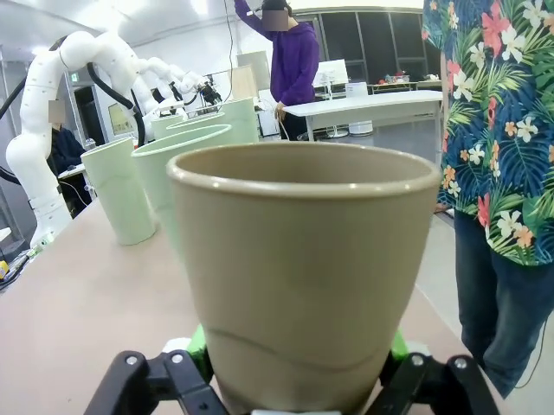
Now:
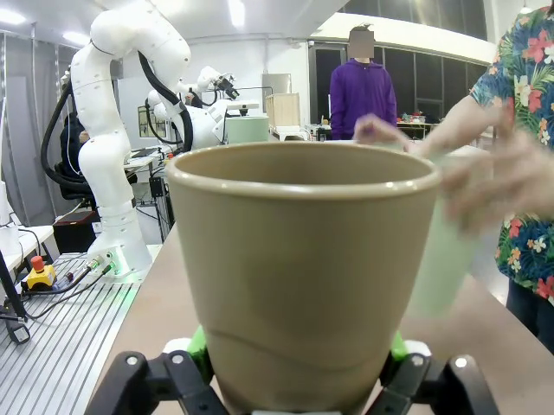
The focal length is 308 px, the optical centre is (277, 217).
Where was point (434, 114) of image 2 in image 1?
[418, 72]
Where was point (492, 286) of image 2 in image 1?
hidden
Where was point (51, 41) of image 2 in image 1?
[20, 60]
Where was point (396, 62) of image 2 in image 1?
[372, 25]
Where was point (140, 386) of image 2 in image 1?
on the gripper
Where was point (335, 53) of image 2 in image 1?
[307, 24]
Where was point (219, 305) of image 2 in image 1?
on the gripper
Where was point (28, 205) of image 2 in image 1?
[21, 218]
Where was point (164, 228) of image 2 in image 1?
hidden
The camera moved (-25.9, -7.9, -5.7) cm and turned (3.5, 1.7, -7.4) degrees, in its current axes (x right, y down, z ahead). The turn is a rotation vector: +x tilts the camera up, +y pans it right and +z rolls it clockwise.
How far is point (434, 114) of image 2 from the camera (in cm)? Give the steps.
Same point in image 1: (418, 72)
Lens distortion: too large to triangulate
Depth ≈ 586.2 cm
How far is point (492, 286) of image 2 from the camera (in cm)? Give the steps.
Same point in image 1: hidden, so can't triangulate
Depth ≈ 178.9 cm
